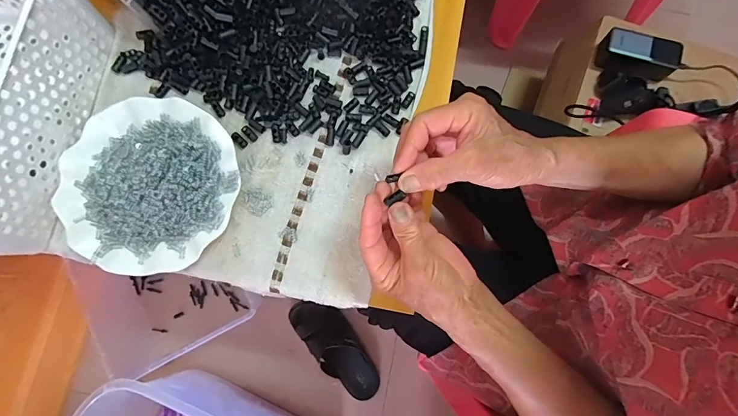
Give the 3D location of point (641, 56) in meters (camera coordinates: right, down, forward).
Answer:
(0.489, -0.271, 0.669)

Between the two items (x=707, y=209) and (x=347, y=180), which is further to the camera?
(x=347, y=180)

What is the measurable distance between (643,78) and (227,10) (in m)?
0.715

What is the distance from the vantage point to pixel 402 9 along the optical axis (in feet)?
1.450

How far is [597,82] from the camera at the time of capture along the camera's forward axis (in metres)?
0.715

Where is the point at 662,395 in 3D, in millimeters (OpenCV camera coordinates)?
(207, 132, 259)

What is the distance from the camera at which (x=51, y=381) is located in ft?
2.731

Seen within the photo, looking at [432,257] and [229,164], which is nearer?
[432,257]

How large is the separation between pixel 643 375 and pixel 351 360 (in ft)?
2.104

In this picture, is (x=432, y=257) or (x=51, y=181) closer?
(x=432, y=257)

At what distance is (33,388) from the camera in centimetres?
79.7

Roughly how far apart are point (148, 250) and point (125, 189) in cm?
6.6

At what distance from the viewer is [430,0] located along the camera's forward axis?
453mm

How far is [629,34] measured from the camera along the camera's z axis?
0.667 m

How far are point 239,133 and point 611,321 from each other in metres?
0.408

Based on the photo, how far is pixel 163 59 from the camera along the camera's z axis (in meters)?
0.437

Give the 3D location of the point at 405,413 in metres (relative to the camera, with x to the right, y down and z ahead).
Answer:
(0.087, 0.477, 0.881)

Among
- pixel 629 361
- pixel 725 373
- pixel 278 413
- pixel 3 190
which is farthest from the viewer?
pixel 278 413

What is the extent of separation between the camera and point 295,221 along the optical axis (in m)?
0.414

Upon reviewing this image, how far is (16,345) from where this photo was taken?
2.445ft

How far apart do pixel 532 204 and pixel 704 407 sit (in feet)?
0.923

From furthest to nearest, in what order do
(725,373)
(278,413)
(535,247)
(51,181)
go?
(278,413) > (535,247) > (51,181) > (725,373)

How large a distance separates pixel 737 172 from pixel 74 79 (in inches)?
25.22
